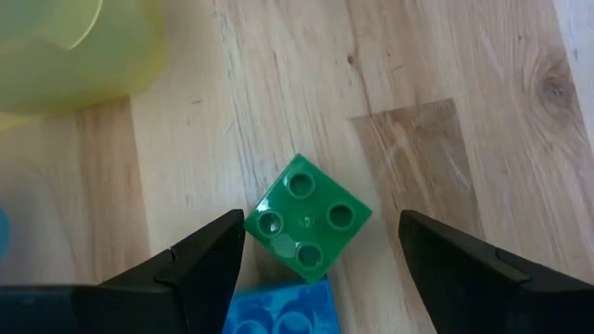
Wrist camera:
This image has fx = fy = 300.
To fit around the green block, the fingers should spread 3 centimetres.
The photo places the green block at a depth of 10 centimetres.
